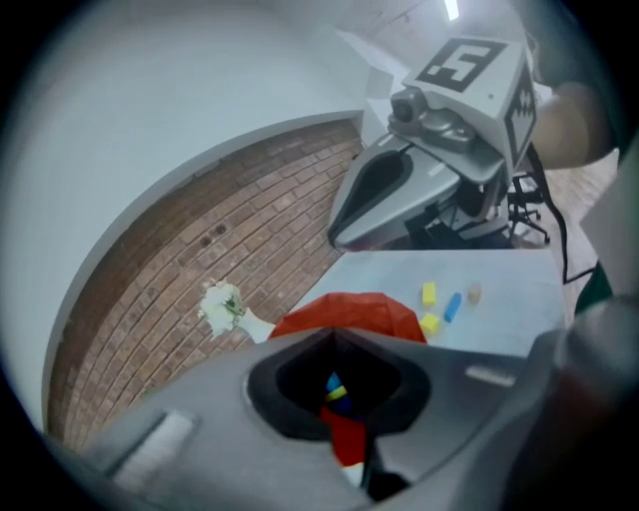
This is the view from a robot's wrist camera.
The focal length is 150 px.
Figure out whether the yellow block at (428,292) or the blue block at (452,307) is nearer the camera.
blue block
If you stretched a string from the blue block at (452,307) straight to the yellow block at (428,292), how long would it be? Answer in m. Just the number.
0.081
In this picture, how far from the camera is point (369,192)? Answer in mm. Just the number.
126
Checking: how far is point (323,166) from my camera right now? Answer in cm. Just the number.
75.1
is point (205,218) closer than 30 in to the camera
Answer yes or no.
yes
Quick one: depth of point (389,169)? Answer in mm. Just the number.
114
